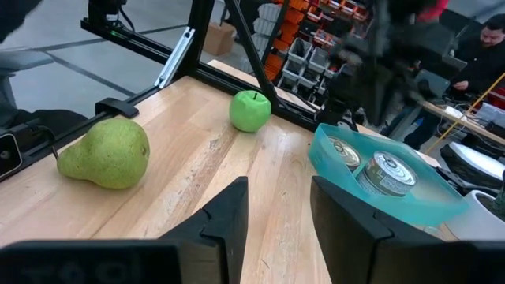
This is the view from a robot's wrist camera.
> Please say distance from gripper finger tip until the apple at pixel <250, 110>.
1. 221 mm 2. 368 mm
2
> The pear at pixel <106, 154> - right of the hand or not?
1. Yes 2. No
2
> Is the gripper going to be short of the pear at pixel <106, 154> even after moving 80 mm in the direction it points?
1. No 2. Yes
2
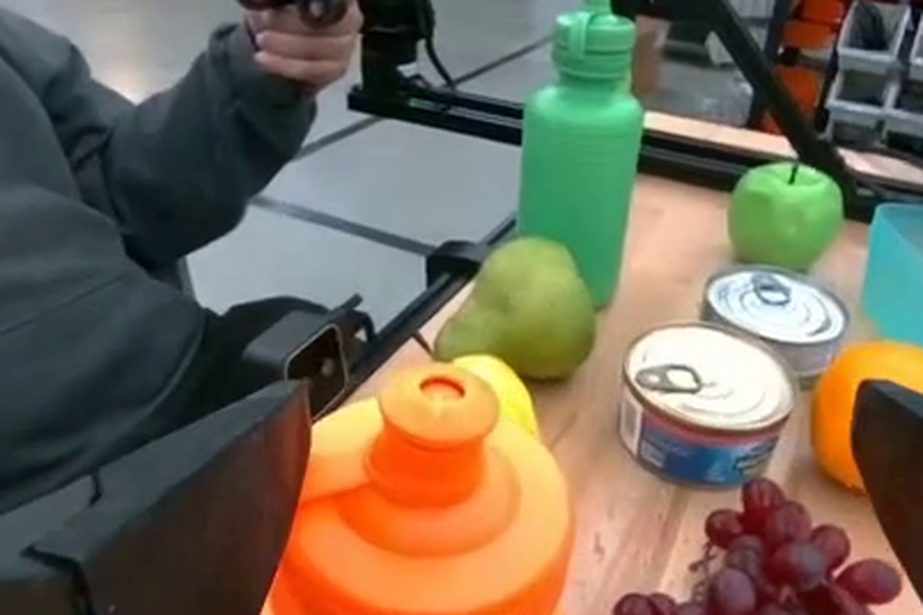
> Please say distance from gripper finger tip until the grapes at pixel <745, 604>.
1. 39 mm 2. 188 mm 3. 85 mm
2
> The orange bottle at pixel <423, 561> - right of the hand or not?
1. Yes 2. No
2
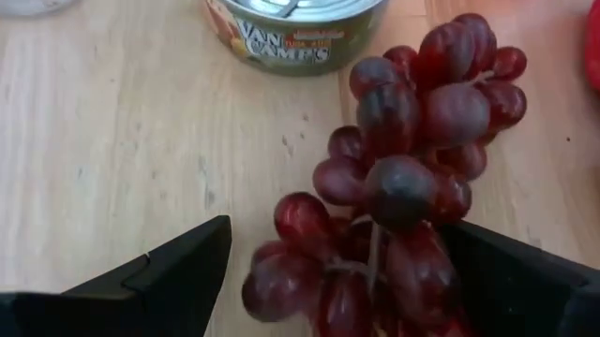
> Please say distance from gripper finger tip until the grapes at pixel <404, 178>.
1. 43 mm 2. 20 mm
1
